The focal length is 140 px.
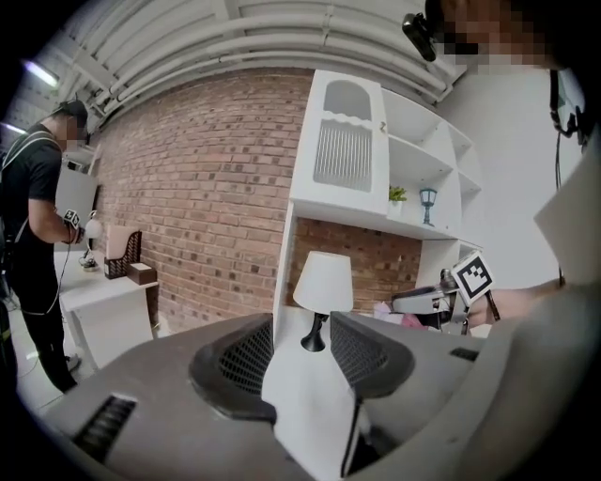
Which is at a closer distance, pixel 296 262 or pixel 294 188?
pixel 294 188

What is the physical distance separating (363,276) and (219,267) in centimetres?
79.0

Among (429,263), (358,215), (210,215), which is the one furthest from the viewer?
(210,215)

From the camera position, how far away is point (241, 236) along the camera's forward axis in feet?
2.330

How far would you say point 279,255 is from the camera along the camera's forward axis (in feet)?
2.337

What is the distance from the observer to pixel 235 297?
708mm

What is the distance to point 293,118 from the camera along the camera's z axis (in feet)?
2.342

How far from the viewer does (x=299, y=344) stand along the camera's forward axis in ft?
1.559

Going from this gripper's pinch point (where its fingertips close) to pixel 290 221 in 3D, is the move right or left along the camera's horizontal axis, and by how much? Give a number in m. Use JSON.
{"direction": "left", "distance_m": 0.037}

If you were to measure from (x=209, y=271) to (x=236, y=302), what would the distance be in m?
0.224

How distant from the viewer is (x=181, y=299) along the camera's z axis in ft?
2.305

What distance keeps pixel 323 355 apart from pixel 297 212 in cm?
55.9

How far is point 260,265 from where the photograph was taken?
2.332ft

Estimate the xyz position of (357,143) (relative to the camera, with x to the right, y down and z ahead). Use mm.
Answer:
(189, -323, 401)

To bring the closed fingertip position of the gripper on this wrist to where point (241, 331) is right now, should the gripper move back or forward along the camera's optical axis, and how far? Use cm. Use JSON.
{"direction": "back", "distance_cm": 3.4}

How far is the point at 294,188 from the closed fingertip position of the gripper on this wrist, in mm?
347

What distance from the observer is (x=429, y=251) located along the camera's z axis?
1.879 feet

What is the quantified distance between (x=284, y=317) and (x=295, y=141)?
3.077 ft

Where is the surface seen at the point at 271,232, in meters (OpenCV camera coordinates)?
(-0.147, -0.036, 0.713)

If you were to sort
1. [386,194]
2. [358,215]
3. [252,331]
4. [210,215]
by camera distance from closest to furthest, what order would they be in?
[252,331]
[386,194]
[358,215]
[210,215]

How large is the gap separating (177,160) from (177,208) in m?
0.349

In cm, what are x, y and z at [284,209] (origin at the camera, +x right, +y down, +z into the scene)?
(-8.5, -15.8, 71.4)

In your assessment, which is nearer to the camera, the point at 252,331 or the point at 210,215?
the point at 252,331

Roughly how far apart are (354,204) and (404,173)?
494mm

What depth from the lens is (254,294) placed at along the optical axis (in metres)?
0.709

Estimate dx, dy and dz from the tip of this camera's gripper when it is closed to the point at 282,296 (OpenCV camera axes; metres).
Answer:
(-0.074, 0.149, 0.372)

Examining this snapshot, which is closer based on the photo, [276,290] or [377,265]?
[276,290]
